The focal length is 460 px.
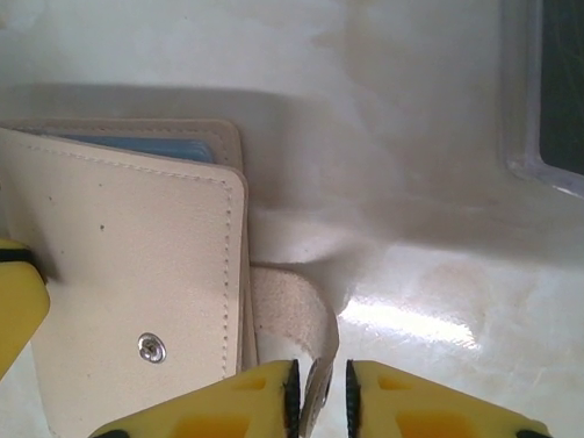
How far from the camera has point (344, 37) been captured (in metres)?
0.104

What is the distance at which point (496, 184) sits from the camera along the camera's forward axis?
10.6 cm

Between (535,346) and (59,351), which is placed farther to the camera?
(59,351)

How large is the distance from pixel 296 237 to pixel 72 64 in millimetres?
77

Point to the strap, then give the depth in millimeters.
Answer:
(292, 298), 128 millimeters

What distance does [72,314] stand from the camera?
0.134 metres

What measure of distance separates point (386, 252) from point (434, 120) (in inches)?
1.43

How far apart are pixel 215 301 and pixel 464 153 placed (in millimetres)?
69

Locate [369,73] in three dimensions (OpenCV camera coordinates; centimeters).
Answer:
(1.8, -3.4, 10.5)

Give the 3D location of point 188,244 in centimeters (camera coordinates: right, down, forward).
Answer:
(-2.4, 0.6, 10.9)

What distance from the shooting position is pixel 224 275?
0.354 ft

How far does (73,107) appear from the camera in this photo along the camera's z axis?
131mm

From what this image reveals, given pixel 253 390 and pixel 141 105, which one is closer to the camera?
pixel 253 390

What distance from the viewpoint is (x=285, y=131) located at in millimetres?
116

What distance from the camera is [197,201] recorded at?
0.342 ft

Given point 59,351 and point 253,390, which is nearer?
point 253,390

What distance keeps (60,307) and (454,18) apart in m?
0.129

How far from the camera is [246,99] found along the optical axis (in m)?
0.116
